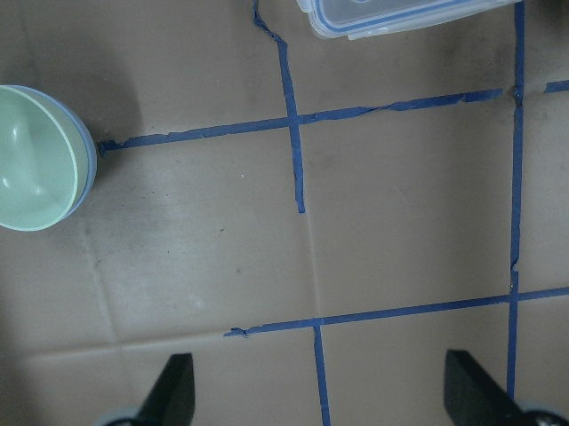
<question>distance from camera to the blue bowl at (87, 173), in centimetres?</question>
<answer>38.6 centimetres</answer>
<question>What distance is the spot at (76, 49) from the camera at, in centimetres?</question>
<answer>40.6 centimetres</answer>
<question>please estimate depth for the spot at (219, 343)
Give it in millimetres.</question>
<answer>491 millimetres</answer>
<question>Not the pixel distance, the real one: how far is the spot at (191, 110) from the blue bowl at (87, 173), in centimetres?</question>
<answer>11.8 centimetres</answer>
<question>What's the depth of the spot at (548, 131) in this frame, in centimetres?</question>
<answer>43.4 centimetres</answer>
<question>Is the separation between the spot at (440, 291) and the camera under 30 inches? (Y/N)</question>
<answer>Y</answer>
